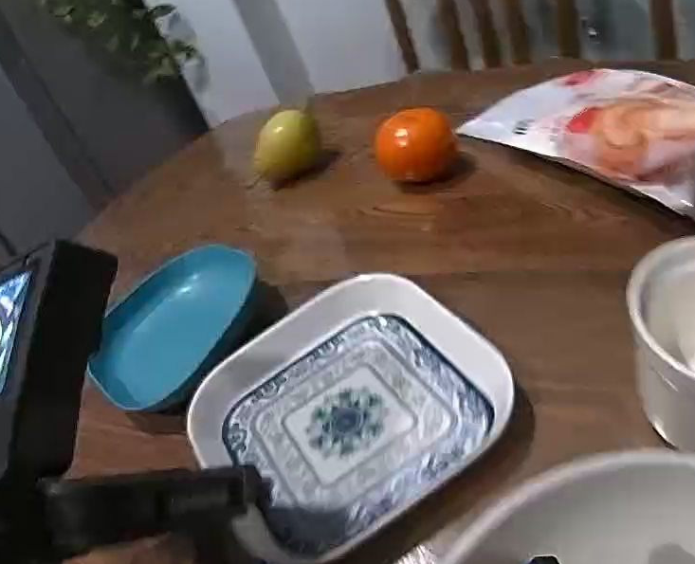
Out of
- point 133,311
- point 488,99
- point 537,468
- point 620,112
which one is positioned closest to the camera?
point 537,468

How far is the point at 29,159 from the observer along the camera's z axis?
1.192 metres

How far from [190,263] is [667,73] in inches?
18.11

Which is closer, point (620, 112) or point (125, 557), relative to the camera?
point (125, 557)

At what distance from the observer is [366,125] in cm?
55.8

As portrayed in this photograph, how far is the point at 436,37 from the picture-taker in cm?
132.1

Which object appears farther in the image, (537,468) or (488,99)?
(488,99)

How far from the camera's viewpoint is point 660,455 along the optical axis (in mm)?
161

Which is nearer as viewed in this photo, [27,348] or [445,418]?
[27,348]

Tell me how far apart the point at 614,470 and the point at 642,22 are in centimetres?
133.4

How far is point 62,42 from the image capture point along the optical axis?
113.8 centimetres

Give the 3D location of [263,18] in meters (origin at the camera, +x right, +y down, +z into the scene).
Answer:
(-0.220, -0.681, 1.380)

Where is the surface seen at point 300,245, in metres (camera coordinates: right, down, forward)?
(-0.035, -0.028, 0.434)

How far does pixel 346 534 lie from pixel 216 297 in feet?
0.706

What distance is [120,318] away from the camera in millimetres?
414

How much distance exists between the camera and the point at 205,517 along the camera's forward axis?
181mm

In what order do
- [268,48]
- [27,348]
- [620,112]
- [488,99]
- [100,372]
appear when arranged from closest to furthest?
[27,348] < [620,112] < [100,372] < [488,99] < [268,48]

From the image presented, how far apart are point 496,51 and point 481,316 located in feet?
3.275

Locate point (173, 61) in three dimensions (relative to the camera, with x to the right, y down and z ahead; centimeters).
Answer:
(-43.9, -57.9, 137.8)

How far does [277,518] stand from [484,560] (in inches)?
4.89

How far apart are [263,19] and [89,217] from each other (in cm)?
63.8

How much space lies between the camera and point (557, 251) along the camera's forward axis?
0.336 metres

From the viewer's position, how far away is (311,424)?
0.295m
